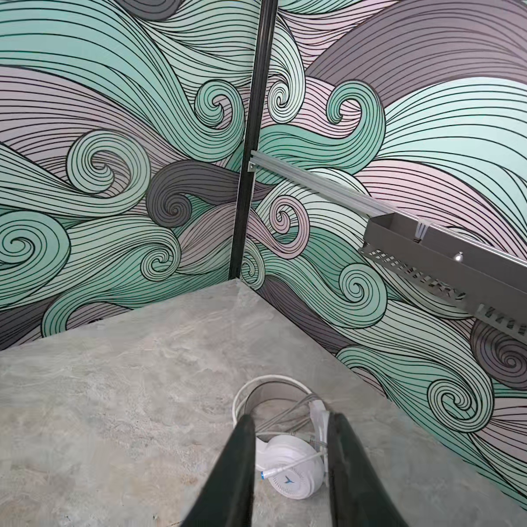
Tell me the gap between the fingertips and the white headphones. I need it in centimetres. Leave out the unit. 41.9
